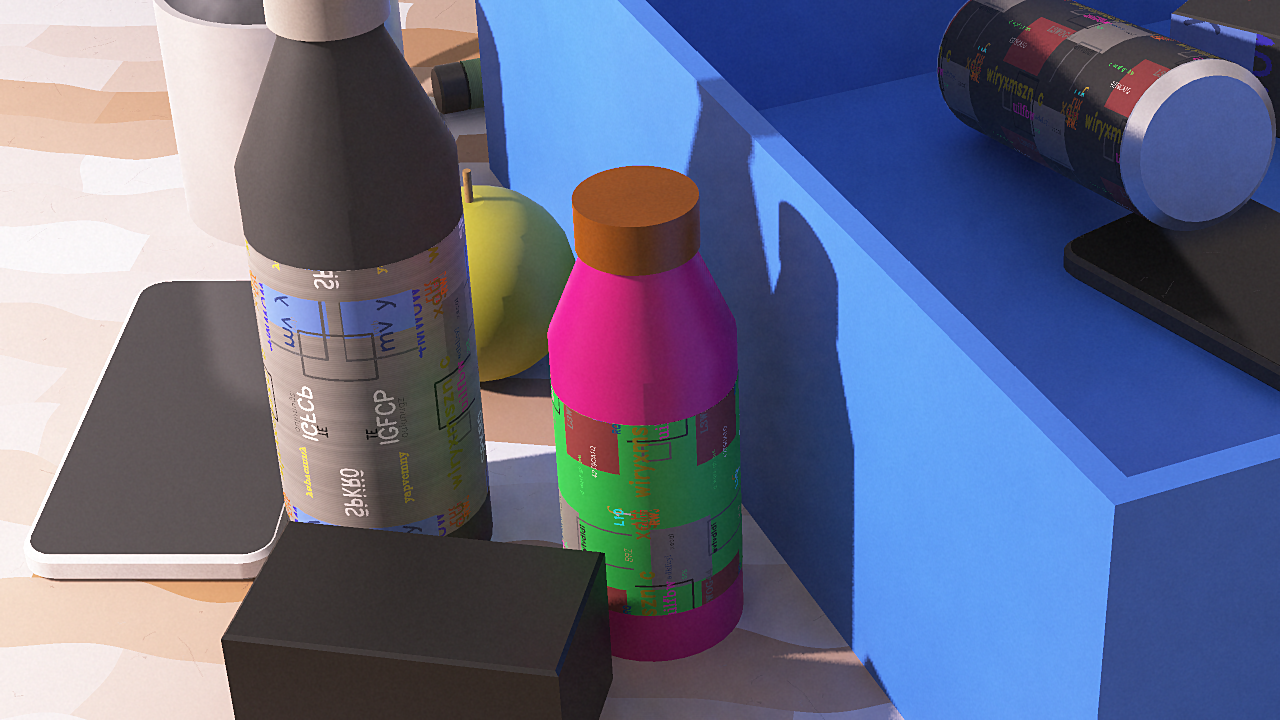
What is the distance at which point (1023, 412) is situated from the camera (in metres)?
0.475

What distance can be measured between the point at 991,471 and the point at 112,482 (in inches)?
10.94

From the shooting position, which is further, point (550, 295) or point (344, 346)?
point (550, 295)

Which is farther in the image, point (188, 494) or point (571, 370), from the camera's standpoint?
point (188, 494)

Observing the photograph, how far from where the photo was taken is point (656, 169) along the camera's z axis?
56.3 cm

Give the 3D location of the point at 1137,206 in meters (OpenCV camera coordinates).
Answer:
(0.149, -0.046, 0.706)

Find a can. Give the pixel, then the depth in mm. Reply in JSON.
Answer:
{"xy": [1111, 106], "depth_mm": 706}

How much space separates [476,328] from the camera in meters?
0.680

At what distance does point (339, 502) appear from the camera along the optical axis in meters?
0.611

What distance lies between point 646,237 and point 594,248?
0.044 feet

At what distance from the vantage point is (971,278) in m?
0.746

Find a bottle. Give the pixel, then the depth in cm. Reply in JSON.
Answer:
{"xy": [649, 415], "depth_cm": 55.9}

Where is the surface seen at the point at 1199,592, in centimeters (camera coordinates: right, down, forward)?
(11.1, 4.6, 46.9)

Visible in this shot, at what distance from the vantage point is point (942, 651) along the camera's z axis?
0.544m

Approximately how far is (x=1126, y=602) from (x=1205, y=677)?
0.034 meters

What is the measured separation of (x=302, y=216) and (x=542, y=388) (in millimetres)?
158

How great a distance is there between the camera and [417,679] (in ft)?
1.783

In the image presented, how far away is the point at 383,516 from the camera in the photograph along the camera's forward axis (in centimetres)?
61.2
